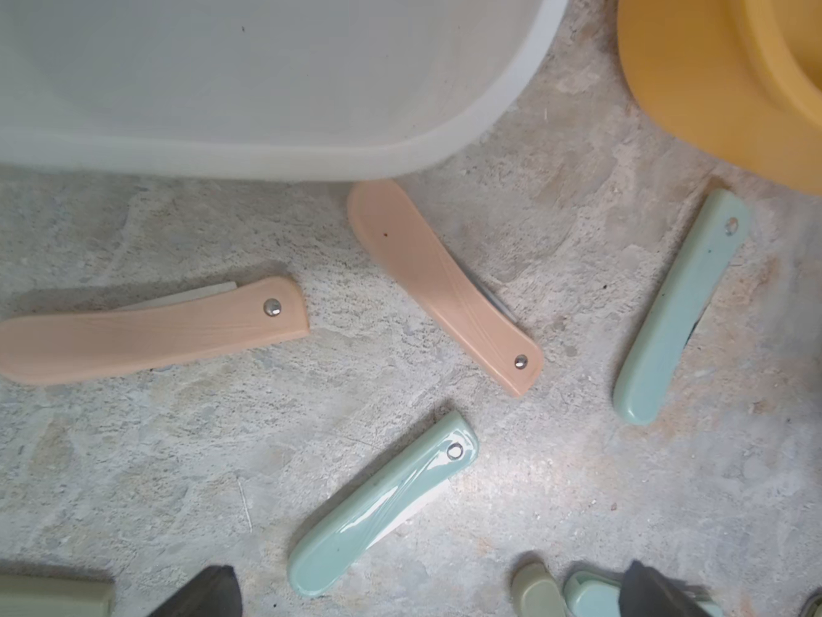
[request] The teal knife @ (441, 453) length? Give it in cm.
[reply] 9.3
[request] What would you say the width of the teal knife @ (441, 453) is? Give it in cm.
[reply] 2.2
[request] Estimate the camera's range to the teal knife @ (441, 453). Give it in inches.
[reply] 6.7
